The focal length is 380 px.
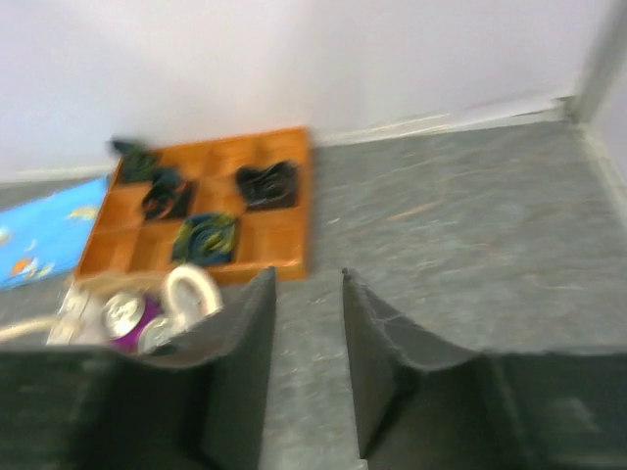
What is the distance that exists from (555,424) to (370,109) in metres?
0.64

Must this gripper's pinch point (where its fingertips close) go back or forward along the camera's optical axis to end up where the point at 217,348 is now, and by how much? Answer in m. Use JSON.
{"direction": "back", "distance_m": 0.074}

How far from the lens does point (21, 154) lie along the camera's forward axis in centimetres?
73.8

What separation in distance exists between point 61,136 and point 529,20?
30.60 inches

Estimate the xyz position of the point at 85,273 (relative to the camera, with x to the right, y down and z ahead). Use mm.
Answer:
(-340, 56, 567)

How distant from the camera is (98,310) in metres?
0.43

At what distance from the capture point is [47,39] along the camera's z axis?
1.756ft

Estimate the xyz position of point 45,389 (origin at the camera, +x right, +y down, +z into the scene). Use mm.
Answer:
(-22, 13, 32)

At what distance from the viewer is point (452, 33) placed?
0.52 m

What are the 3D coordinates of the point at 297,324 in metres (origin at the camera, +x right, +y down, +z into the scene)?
(-0.021, 0.114, 0.496)

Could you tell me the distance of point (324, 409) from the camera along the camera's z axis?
0.43 m

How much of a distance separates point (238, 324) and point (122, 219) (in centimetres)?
63.6

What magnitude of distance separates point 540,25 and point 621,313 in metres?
0.38

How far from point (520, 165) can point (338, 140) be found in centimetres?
28.6

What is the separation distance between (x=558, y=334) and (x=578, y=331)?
0.069 feet

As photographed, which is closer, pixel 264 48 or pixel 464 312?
pixel 464 312

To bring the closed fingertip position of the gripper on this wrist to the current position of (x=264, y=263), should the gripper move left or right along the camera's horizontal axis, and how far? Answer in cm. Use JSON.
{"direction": "left", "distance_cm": 6.3}

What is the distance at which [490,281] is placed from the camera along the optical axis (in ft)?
1.57

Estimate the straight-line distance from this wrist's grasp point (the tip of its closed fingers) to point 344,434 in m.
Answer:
0.34

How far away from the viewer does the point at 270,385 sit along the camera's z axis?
0.46 metres

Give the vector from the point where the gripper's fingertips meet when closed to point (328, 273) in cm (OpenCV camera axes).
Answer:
(2.3, 3.5, 37.8)

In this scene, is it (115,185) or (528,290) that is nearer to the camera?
(528,290)

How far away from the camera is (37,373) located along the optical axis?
1.28 inches

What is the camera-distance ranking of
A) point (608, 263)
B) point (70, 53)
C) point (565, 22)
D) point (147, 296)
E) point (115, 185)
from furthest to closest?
point (115, 185), point (70, 53), point (565, 22), point (608, 263), point (147, 296)

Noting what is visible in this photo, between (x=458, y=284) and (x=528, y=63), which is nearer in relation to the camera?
(x=458, y=284)

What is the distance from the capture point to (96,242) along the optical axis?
59.6 cm

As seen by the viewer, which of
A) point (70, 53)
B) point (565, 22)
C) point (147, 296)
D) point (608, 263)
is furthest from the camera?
point (70, 53)
